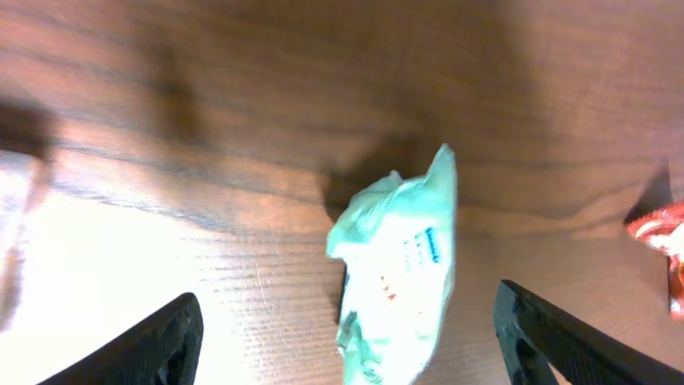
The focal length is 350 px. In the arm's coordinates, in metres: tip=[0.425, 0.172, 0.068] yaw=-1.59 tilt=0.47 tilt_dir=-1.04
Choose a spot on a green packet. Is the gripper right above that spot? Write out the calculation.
Green packet: pixel (392, 233)
Where the gripper would land: (275, 237)
Gap right in the picture ≈ 0.044 m
Gap up in the picture ≈ 0.006 m
Picture right, in the arm's axes = (cos(yaw), sin(yaw)) = (cos(-1.59), sin(-1.59)) = (-0.019, -1.000)
Picture up, in the arm's axes = (-sin(yaw), cos(yaw)) = (1.000, -0.019)
Move = gap right × picture right + gap up × picture up = 0.044 × (-0.019, -1.000) + 0.006 × (1.000, -0.019) = (0.005, -0.044) m
Target = tip + move = (0.425, 0.172) + (0.005, -0.044) = (0.430, 0.128) m
Distance to move = √(0.005² + (-0.044)²) = 0.044 m
Lined up (within 0.02 m)? 0.044 ≥ 0.02, so no
